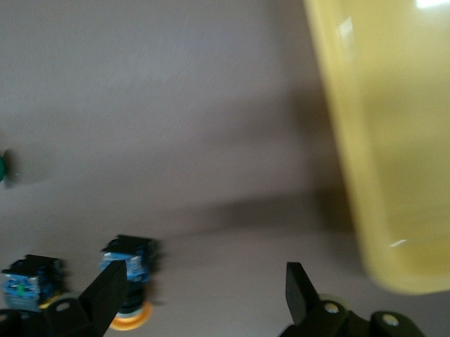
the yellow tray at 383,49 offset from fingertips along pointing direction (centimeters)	3.1
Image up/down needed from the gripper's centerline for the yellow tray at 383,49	up
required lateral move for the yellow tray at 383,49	right
